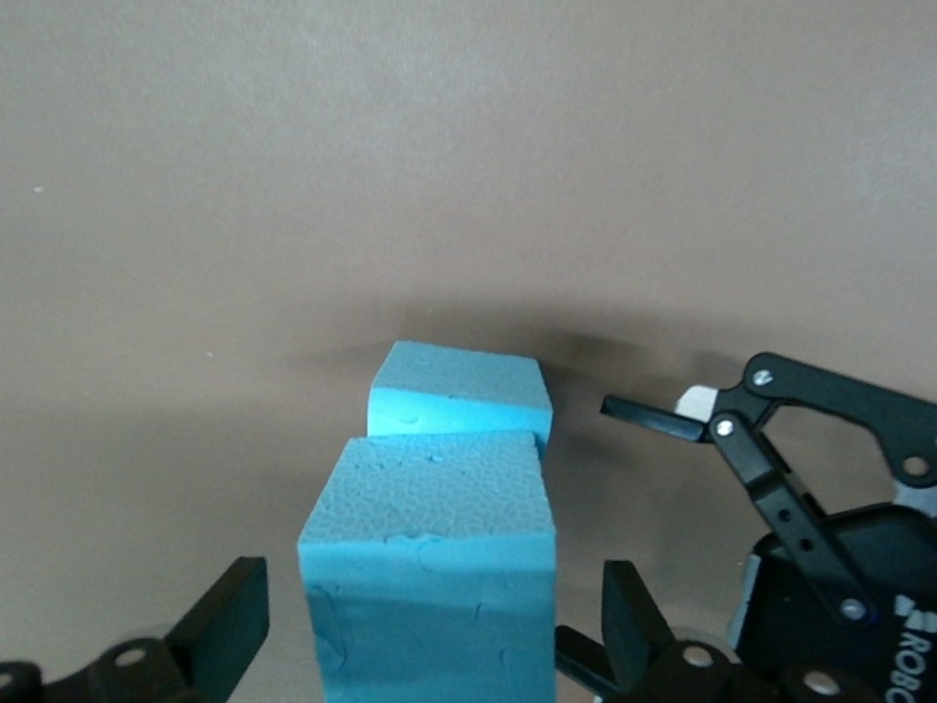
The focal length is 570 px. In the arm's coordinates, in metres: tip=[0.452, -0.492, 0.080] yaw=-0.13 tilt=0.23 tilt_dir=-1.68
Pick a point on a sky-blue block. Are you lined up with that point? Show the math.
Sky-blue block: at (428, 545)
Where the gripper would land: (437, 572)
Offset right in the picture ≈ 0.002 m
Offset up in the picture ≈ 0.034 m
Picture right, in the arm's axes = (cos(yaw), sin(yaw)) = (cos(-0.13), sin(-0.13)) = (0.992, -0.130)
Picture up, in the arm's axes = (-sin(yaw), cos(yaw)) = (0.130, 0.992)
Move = offset right · picture right + offset up · picture up = 0.002 · (0.992, -0.130) + 0.034 · (0.130, 0.992) = (0.006, 0.033) m
Goal = tip + move = (0.452, -0.492) + (0.006, 0.033) = (0.458, -0.459) m
Length of the move = √(0.006² + 0.033²) = 0.034 m
Lined up (within 0.02 m)? 0.034 ≥ 0.02, so no
